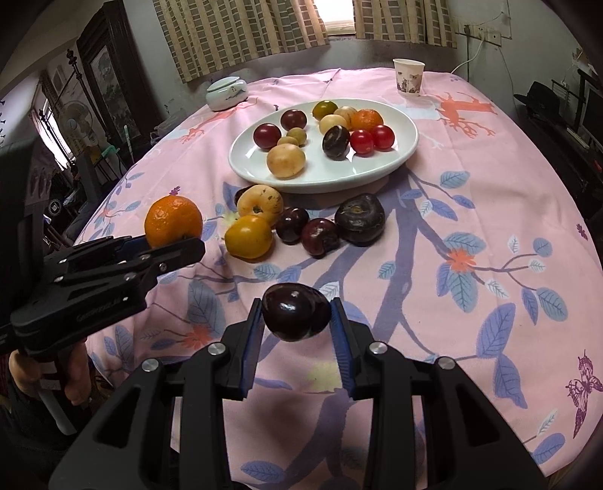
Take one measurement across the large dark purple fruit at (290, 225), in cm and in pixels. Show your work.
Physical size ≈ 3.4 cm
Endpoints: (283, 241), (299, 207)
Size in the image = √((299 - 283)² + (241 - 207)²) = 38 px
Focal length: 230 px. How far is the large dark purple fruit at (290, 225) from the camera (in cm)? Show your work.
Distance = focal length × physical size / size in the image = 230 × 3.4 / 38 = 20.6 cm
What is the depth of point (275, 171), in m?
0.257
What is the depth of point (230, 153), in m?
0.286
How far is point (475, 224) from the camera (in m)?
0.174
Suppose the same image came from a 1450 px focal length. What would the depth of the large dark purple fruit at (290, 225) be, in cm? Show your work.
Distance = focal length × physical size / size in the image = 1450 × 3.4 / 38 = 129.7 cm
